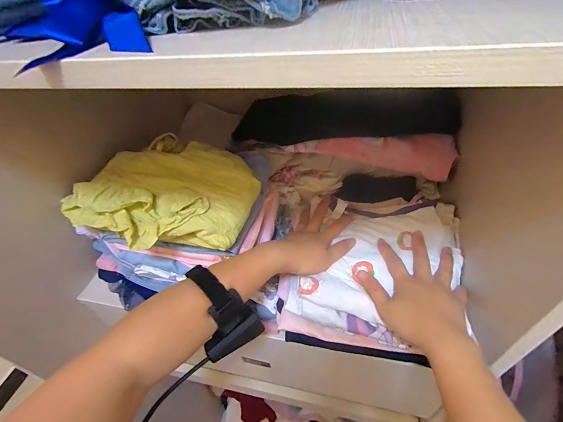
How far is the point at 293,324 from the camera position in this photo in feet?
1.250

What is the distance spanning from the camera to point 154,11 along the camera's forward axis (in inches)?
7.77

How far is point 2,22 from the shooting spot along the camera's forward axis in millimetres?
243

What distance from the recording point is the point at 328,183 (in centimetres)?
54.3

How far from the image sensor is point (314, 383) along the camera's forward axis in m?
0.591

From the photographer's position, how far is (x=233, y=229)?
364mm

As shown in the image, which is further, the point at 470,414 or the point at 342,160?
the point at 342,160

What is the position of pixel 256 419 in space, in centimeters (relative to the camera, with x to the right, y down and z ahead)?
(-8.8, 73.9, 102.1)

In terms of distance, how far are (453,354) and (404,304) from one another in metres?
0.073

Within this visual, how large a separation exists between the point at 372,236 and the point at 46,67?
1.315 ft

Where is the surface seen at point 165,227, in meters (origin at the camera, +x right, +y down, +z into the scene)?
(-0.139, 0.019, 0.346)

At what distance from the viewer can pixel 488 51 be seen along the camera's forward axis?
0.416ft

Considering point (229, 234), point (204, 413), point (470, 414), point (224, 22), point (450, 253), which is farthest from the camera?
point (204, 413)

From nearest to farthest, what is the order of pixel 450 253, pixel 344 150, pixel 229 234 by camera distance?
pixel 229 234 → pixel 450 253 → pixel 344 150

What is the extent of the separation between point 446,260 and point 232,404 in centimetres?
103.6

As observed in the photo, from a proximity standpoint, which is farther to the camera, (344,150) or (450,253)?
(344,150)

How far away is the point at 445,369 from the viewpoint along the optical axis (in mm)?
259

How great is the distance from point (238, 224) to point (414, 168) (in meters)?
0.301

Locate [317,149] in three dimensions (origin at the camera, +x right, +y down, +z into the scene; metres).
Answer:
(0.060, -0.102, 0.483)

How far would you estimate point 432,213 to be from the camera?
427 mm

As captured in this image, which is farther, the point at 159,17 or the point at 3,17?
the point at 3,17

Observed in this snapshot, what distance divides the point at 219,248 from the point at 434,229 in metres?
0.307

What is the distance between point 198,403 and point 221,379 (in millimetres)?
562
